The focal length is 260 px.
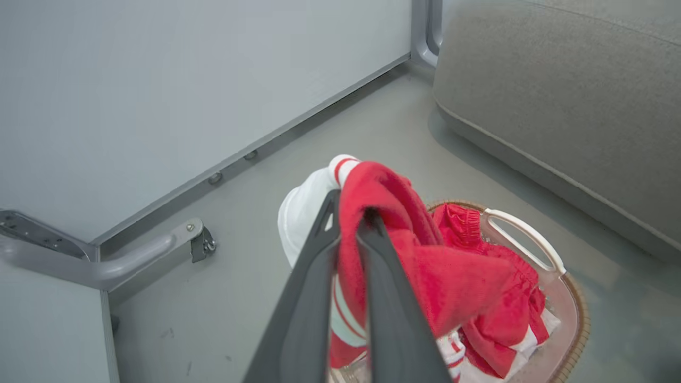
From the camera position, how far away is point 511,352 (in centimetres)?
31.2

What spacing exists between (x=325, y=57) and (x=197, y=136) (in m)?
0.346

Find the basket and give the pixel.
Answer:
(524, 240)

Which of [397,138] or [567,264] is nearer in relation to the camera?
[567,264]

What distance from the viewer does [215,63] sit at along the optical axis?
0.482m

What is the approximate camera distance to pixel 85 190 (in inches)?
18.66

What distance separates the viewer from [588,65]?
12.50 inches

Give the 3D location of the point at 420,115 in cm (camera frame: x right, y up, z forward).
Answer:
(22.1, 18.5, 72.4)

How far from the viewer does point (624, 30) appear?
0.288m

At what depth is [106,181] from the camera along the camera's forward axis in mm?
488

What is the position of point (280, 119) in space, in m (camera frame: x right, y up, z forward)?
(-0.155, 0.155, 0.653)

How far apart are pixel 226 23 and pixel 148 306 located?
1.938 ft

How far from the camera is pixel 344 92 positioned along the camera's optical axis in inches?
28.43

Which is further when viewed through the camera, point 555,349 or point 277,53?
point 277,53

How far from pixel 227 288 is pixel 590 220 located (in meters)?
0.733

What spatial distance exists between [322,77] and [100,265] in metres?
0.611

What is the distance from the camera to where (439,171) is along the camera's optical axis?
604 mm

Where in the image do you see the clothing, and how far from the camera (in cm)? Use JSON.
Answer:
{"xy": [383, 186], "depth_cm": 10.5}

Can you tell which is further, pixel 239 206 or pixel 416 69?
pixel 416 69
